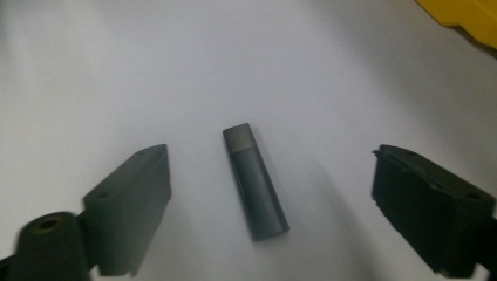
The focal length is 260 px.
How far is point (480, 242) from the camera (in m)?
0.060
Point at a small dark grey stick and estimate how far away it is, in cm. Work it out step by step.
Pixel: (254, 180)
Opposite edges: (235, 127), (271, 237)
Apparent span = sqrt((271 - 235)**2 + (237 - 127)**2) = 116 px
Real span ~ 6.1 cm
Depth = focal length * real span / apparent span = 260 * 6.1 / 116 = 13.7 cm
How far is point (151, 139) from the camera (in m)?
0.154
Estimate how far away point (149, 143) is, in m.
0.153
